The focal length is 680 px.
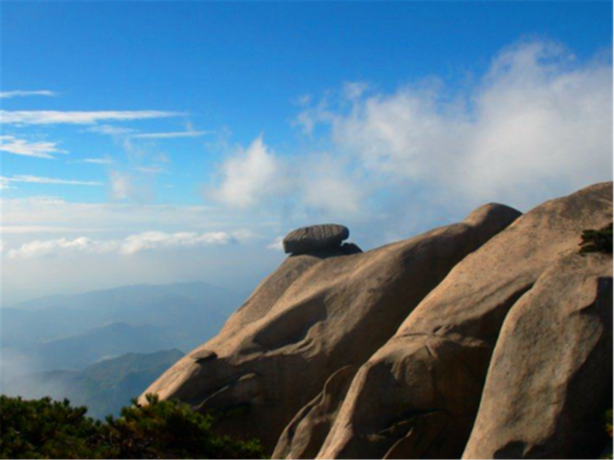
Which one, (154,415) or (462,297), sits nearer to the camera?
(154,415)

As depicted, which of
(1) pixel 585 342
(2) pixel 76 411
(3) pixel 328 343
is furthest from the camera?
(3) pixel 328 343

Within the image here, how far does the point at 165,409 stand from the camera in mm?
10867

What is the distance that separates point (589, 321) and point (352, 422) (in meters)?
7.43

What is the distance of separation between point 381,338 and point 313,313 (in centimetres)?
301

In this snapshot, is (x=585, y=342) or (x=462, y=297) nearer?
(x=585, y=342)

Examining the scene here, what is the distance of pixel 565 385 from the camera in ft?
58.0

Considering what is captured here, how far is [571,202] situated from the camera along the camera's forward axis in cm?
2552

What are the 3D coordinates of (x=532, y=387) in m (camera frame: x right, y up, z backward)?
(5.97, -4.17, -17.95)

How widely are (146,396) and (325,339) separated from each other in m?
15.5

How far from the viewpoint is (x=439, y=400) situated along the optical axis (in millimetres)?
20891

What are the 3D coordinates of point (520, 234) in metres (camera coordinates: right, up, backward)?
(7.73, -0.18, -24.58)

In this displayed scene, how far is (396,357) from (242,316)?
10833 millimetres

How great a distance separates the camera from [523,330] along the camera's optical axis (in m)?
19.2

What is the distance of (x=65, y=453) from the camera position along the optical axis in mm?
9305

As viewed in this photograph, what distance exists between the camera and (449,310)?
22.3 meters

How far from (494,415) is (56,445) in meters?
12.1

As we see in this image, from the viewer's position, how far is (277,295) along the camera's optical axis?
1214 inches

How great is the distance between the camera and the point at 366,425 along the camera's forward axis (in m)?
20.4

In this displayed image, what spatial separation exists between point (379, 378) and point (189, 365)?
919 centimetres

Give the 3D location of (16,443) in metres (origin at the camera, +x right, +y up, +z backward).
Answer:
(-4.03, -2.96, -9.45)

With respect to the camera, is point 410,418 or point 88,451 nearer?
point 88,451

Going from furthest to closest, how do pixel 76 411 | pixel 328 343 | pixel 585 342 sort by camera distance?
pixel 328 343
pixel 585 342
pixel 76 411
